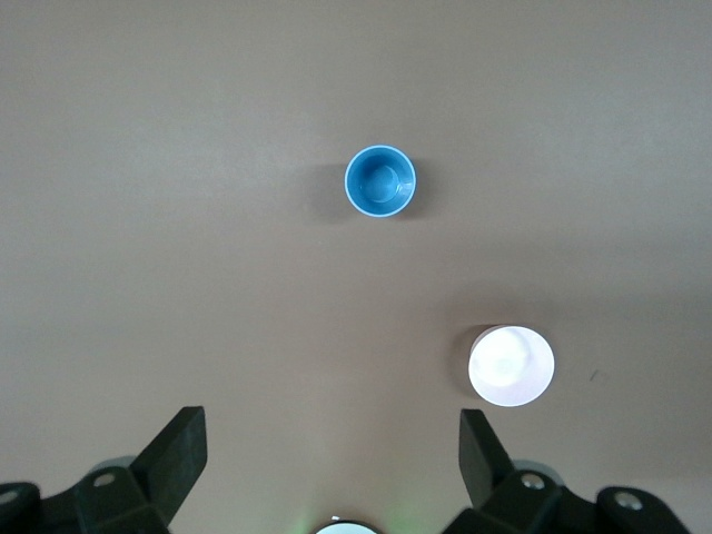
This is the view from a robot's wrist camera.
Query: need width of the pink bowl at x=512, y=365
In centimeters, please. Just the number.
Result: 12.1
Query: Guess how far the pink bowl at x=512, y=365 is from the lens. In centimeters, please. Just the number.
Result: 63.3
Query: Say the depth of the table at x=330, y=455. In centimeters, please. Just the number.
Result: 67.4
